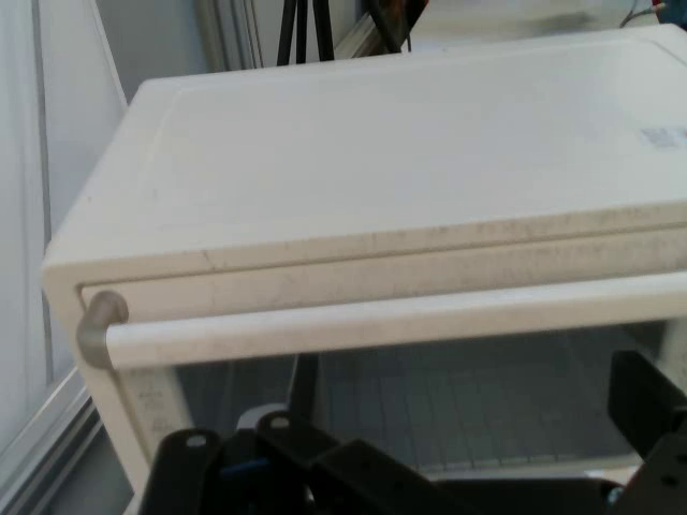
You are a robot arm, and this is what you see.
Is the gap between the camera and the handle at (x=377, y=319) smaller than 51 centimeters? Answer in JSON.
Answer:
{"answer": true}
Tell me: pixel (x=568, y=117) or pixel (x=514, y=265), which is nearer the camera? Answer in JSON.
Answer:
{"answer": "pixel (x=514, y=265)"}
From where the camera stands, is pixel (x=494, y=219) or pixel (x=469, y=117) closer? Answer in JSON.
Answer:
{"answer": "pixel (x=494, y=219)"}
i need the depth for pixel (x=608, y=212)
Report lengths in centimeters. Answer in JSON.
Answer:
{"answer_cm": 37.1}
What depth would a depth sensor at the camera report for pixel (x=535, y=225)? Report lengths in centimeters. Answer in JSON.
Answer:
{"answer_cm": 37.3}
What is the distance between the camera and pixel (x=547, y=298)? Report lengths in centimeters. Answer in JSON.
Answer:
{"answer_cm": 34.1}
